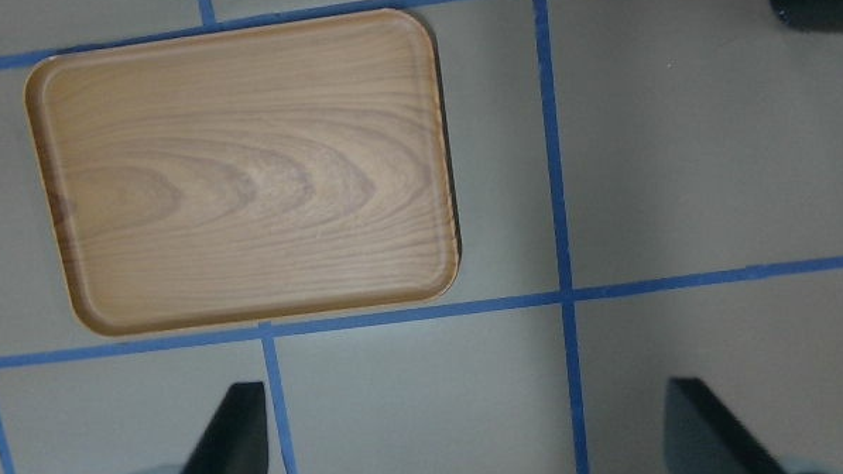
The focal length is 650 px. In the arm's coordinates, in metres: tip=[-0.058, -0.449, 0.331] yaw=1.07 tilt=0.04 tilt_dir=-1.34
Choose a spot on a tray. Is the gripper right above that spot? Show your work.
Tray: pixel (242, 174)
Spot straight below the gripper: (443, 175)
Error right in the image: about -0.154 m
Error up in the image: about 0.002 m
Image right, in the arm's axes = (cos(yaw), sin(yaw)) = (cos(1.07), sin(1.07)) = (0.480, 0.877)
Image up, in the arm's axes = (-sin(yaw), cos(yaw)) = (-0.877, 0.480)
Move = error right * image right + error up * image up = -0.154 * (0.480, 0.877) + 0.002 * (-0.877, 0.480) = (-0.076, -0.134) m
Goal = tip + move = (-0.058, -0.449) + (-0.076, -0.134) = (-0.134, -0.583) m
Length of the move = sqrt((-0.076)^2 + (-0.134)^2) = 0.154 m
Lined up (within 0.02 m)? 0.154 >= 0.02, so no
